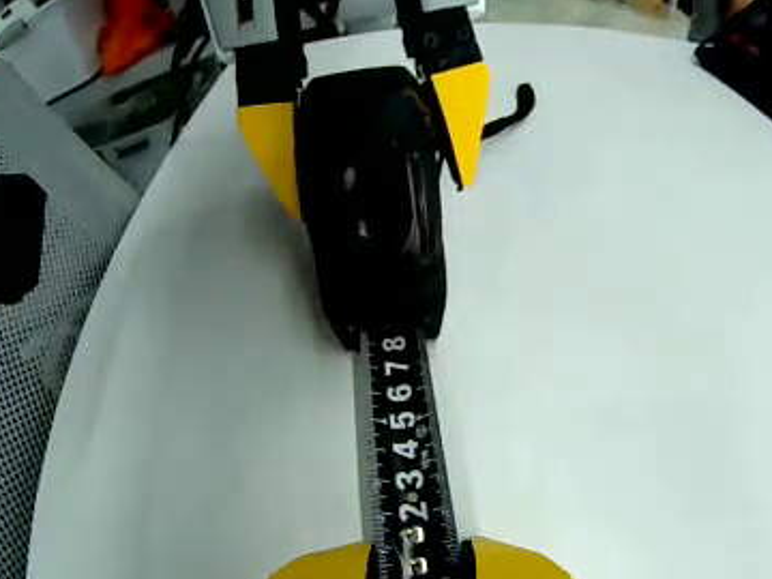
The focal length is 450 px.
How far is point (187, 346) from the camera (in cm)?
17.9
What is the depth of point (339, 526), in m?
0.132
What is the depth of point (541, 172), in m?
0.240
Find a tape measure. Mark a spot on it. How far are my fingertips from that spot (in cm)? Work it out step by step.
Where the fingertips would meet: at (435, 525), depth ≈ 12.5 cm
Tape measure: at (412, 535), depth ≈ 11.5 cm
Ahead = object depth - fingertip depth = 11.5 - 12.5 = -1.0 cm
Right of the fingertips ≈ -0.7 cm
Down from the fingertips ≈ -0.2 cm
Total distance = √(ahead² + right² + down²) = √((-1.0)² + (-0.7)² + (-0.2)²) = 1.2 cm
